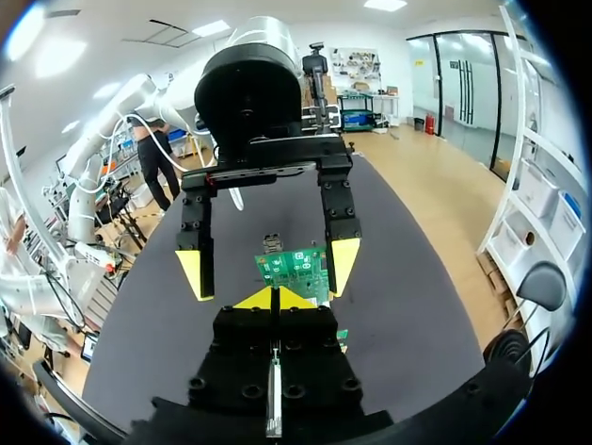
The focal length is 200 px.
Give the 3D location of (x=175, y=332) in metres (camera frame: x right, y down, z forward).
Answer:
(-0.193, 0.183, 0.245)

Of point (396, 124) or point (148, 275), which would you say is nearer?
point (148, 275)

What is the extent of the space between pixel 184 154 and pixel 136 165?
1.15m

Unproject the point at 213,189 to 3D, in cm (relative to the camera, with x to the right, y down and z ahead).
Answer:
(-7.2, -2.8, 16.1)

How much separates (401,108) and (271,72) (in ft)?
16.19

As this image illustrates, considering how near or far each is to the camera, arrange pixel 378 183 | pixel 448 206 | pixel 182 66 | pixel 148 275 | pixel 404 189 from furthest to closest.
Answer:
pixel 182 66, pixel 404 189, pixel 448 206, pixel 378 183, pixel 148 275

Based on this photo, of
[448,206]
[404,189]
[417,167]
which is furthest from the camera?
[417,167]

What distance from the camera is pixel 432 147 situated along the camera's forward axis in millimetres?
2625

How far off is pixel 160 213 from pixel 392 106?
478.3cm

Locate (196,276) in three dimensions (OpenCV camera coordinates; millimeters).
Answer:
(-70, 39, 125)

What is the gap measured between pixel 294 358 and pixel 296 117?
0.14 m

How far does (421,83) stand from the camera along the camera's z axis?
9.509 ft

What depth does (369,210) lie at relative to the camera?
1.402 ft

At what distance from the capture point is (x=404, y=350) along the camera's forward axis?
191mm

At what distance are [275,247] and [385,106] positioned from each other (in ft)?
15.16

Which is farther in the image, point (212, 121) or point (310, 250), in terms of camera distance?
point (310, 250)

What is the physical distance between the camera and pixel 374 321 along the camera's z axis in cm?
23.7

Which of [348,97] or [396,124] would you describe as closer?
[348,97]

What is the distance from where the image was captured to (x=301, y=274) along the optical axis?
184mm

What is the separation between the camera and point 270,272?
0.578 feet

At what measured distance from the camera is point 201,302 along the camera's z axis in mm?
295

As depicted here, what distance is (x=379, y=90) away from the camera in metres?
3.30

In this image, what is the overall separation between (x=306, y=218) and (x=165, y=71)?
4.78 m
